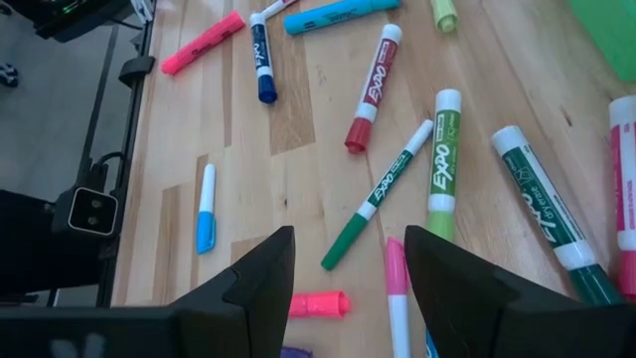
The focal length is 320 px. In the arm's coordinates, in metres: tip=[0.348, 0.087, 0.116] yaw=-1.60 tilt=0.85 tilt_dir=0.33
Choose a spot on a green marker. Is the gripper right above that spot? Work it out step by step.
Green marker: at (363, 215)
Spot straight below the gripper: (404, 280)
Offset right in the image ≈ -0.024 m
Offset up in the image ≈ 0.045 m
Image right, in the arm's axes = (cos(yaw), sin(yaw)) = (cos(-1.60), sin(-1.60)) = (-0.029, -1.000)
Image up, in the arm's axes = (-sin(yaw), cos(yaw)) = (1.000, -0.029)
Move = offset right * image right + offset up * image up = -0.024 * (-0.029, -1.000) + 0.045 * (1.000, -0.029) = (0.046, 0.023) m
New position = tip + move = (0.348, 0.087) + (0.046, 0.023) = (0.394, 0.110) m
Distance to move = sqrt(0.046^2 + 0.023^2) = 0.051 m
Lined up (within 0.02 m)? 0.051 >= 0.02, so no
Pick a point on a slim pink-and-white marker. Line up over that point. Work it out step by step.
Slim pink-and-white marker: at (619, 125)
Spot straight below the gripper: (404, 280)
Offset right in the image ≈ 0.135 m
Offset up in the image ≈ 0.080 m
Image right, in the arm's axes = (cos(yaw), sin(yaw)) = (cos(-1.60), sin(-1.60)) = (-0.029, -1.000)
Image up, in the arm's axes = (-sin(yaw), cos(yaw)) = (1.000, -0.029)
Move = offset right * image right + offset up * image up = 0.135 * (-0.029, -1.000) + 0.080 * (1.000, -0.029) = (0.076, -0.137) m
New position = tip + move = (0.348, 0.087) + (0.076, -0.137) = (0.424, -0.050) m
Distance to move = sqrt(0.076^2 + (-0.137)^2) = 0.157 m
Already lined up (within 0.02 m)? 0.157 >= 0.02, so no
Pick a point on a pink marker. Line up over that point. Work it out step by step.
Pink marker: at (231, 24)
Spot straight below the gripper: (404, 280)
Offset right in the image ≈ -0.167 m
Offset up in the image ≈ 0.292 m
Image right, in the arm's axes = (cos(yaw), sin(yaw)) = (cos(-1.60), sin(-1.60)) = (-0.029, -1.000)
Image up, in the arm's axes = (-sin(yaw), cos(yaw)) = (1.000, -0.029)
Move = offset right * image right + offset up * image up = -0.167 * (-0.029, -1.000) + 0.292 * (1.000, -0.029) = (0.297, 0.159) m
New position = tip + move = (0.348, 0.087) + (0.297, 0.159) = (0.645, 0.246) m
Distance to move = sqrt(0.297^2 + 0.159^2) = 0.337 m
Already lined up (within 0.02 m)? 0.337 >= 0.02, so no
